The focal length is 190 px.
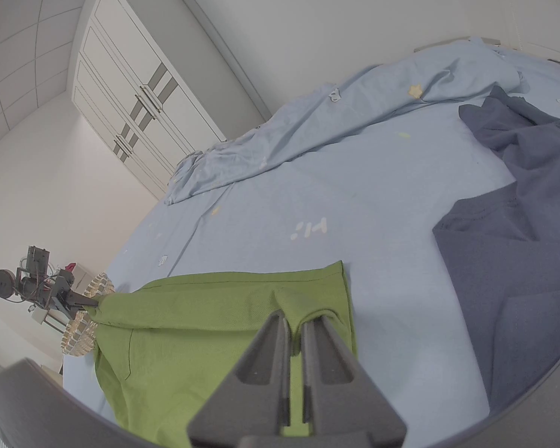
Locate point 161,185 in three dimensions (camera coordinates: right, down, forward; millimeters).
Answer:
(-1279, -393, 1890)

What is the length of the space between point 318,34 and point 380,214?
1365 mm

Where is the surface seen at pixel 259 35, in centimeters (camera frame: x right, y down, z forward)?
(-15.6, -128.0, 97.1)

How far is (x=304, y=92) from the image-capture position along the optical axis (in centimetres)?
121.3

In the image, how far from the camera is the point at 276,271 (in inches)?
9.22

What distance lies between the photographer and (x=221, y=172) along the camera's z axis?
613 millimetres

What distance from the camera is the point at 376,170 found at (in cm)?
25.3

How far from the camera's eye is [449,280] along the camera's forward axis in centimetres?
12.0

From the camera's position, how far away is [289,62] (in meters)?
1.08

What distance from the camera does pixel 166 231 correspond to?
0.61 meters

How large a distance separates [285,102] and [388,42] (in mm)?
851

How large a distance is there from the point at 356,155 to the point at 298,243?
187 mm

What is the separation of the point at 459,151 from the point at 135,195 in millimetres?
2990

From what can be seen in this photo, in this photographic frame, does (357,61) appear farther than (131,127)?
No

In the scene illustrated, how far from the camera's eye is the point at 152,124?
1.24 metres

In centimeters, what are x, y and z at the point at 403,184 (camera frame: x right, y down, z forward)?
(15.2, -4.7, 21.0)

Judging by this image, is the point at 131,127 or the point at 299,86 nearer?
the point at 299,86

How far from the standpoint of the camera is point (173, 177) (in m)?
1.02

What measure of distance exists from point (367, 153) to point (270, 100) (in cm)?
137.9

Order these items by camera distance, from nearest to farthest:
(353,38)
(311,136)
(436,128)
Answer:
(436,128) < (311,136) < (353,38)

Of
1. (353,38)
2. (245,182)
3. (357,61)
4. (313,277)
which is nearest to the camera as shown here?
(313,277)

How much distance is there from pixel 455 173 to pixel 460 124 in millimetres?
131

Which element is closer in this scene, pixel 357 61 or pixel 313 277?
pixel 313 277
